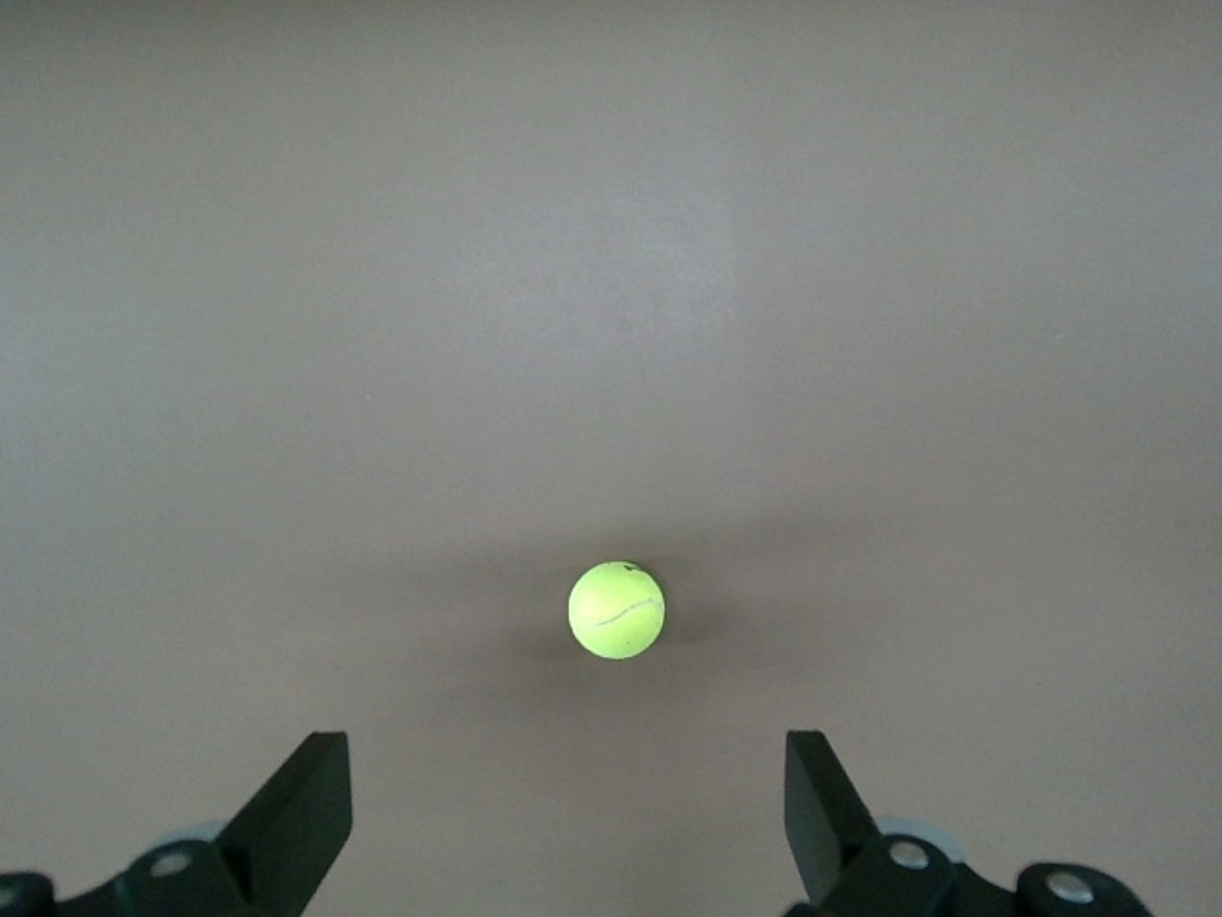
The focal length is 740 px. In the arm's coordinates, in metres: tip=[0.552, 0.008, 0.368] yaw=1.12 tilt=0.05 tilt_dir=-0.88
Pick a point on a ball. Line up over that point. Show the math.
Ball: at (615, 612)
Going straight down, the gripper lands at: (615, 478)
Gap right in the picture: about -0.001 m
Gap up in the picture: about -0.090 m
Picture right, in the arm's axes = (cos(yaw), sin(yaw)) = (cos(1.12), sin(1.12)) = (0.436, 0.900)
Picture up, in the arm's axes = (-sin(yaw), cos(yaw)) = (-0.900, 0.436)
Move = gap right * picture right + gap up * picture up = -0.001 * (0.436, 0.900) + (-0.090) * (-0.900, 0.436) = (0.081, -0.040) m
Goal = tip + move = (0.552, 0.008) + (0.081, -0.040) = (0.633, -0.032) m
Length of the move = sqrt(0.081^2 + (-0.040)^2) = 0.090 m
Lined up before the move (within 0.02 m)? 0.090 >= 0.02, so no
